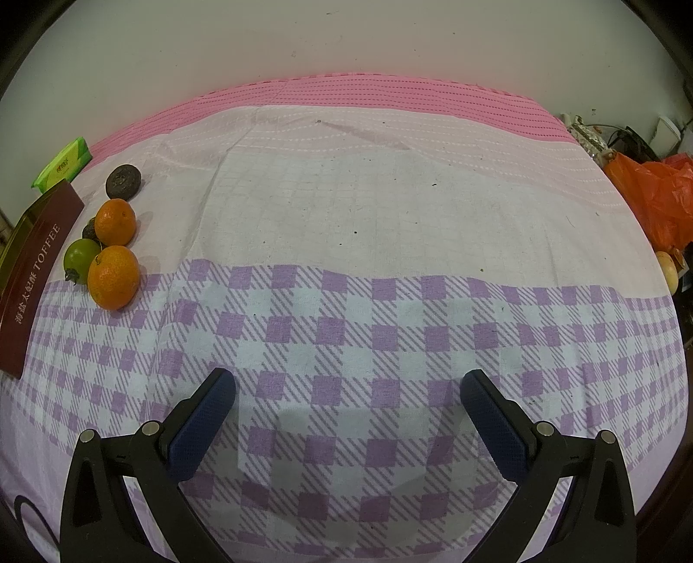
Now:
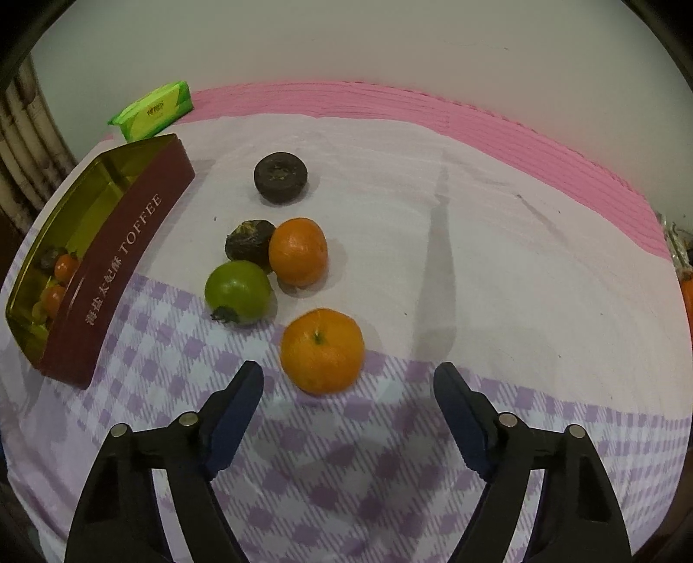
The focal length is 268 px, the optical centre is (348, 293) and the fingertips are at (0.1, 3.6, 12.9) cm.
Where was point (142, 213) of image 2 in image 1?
[46, 239]
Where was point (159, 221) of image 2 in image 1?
[60, 244]
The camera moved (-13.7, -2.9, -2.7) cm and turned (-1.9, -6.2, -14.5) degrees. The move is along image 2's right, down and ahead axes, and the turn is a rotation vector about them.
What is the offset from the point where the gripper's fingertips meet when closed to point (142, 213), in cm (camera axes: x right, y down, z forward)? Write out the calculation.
In image 1: (46, 239)
Lens distortion: too large to triangulate
Depth by eye: about 16.0 cm
Right of the camera: about -16.5 cm
Down from the camera: about -6.4 cm
From the fingertips = (right, down, depth) - fingertips = (-16.5, -6.4, 16.0) - (0.1, 3.6, 12.9) = (-16.6, -10.0, 3.1) cm
Would closing now pinch that exact spot? no
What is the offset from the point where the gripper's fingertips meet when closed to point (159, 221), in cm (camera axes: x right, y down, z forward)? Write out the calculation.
In image 1: (60, 244)
Lens distortion: too large to triangulate
Depth by eye: about 17.7 cm
Right of the camera: about -15.8 cm
Down from the camera: about -6.0 cm
From the fingertips = (right, down, depth) - fingertips = (-15.8, -6.0, 17.7) - (0.1, 3.6, 12.9) = (-15.9, -9.6, 4.8) cm
Would closing now pinch that exact spot? no
